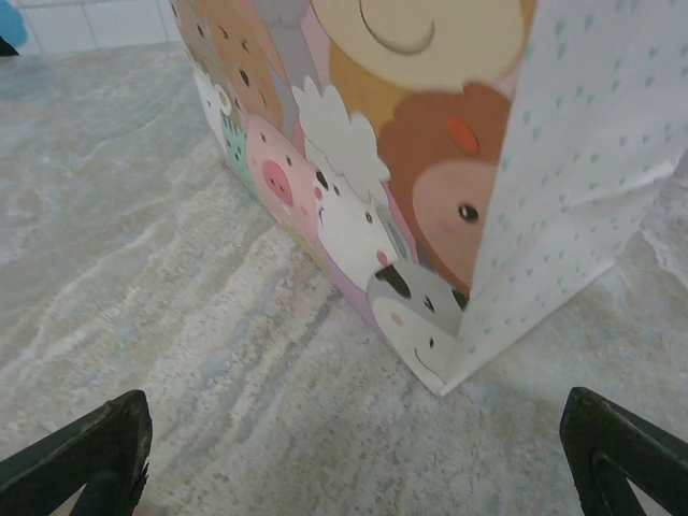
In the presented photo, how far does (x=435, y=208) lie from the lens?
10.3 centimetres

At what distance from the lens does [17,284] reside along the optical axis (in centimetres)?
20.6

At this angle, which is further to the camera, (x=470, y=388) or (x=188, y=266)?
(x=188, y=266)

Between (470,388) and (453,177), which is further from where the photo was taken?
(470,388)

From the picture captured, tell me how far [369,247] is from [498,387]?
7.2 centimetres

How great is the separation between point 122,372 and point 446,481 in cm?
13.0

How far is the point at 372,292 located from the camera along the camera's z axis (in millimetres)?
159

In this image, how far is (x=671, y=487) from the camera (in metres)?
0.06

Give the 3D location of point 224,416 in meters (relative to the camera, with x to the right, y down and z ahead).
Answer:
(-0.045, 0.058, 0.153)

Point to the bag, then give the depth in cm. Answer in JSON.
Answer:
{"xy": [430, 161], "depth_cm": 9.5}

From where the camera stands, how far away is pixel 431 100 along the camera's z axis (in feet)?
0.28

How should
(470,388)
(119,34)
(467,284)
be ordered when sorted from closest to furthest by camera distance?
(467,284) → (470,388) → (119,34)

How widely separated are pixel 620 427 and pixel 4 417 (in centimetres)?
19.9

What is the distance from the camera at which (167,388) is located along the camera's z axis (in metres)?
0.16

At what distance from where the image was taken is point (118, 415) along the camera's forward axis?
0.270ft

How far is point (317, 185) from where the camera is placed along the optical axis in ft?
0.51

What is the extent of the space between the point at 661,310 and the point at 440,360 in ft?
0.35

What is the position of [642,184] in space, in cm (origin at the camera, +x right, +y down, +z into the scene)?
(10.6, -2.7, 15.0)
